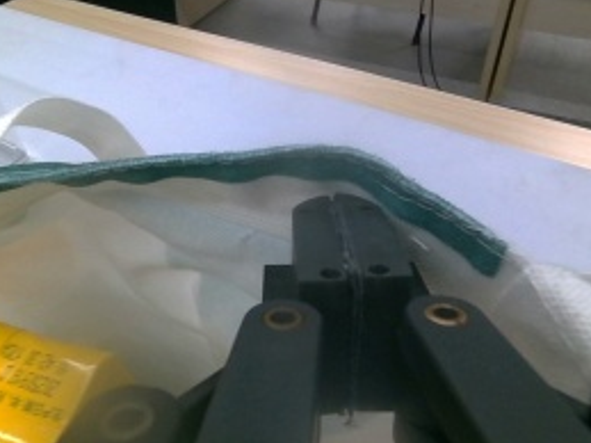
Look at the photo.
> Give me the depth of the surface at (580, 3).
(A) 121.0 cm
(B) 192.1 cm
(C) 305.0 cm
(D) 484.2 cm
(A)
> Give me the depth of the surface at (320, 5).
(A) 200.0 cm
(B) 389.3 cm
(A)
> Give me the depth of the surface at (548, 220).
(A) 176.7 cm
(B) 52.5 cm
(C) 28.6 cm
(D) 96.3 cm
(C)
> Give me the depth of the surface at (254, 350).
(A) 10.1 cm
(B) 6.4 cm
(B)
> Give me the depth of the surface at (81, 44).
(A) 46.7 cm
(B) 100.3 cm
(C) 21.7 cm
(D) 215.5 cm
(A)
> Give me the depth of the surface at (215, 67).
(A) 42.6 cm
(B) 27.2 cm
(A)
